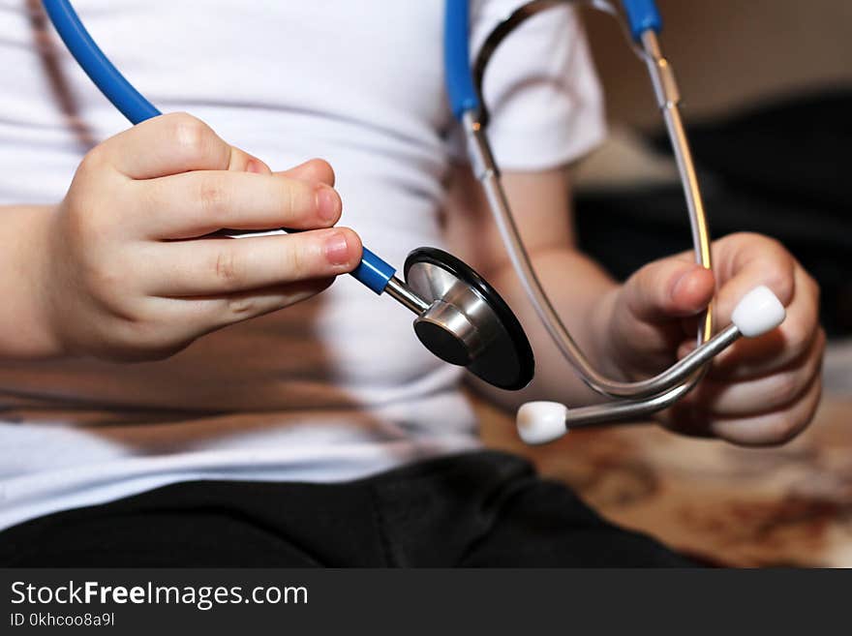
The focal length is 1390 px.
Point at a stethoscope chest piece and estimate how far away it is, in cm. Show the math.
Position in the image: (468, 320)
Endpoints: (410, 254), (525, 385)
Size in the image = sqrt((525 - 410)^2 + (385 - 254)^2) = 174 px
Real size ≈ 4.5 cm
Distance = focal length * real size / size in the image = 1390 * 4.5 / 174 = 35.9 cm
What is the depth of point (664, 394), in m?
0.387
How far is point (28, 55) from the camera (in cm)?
45.0
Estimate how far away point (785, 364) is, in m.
0.442
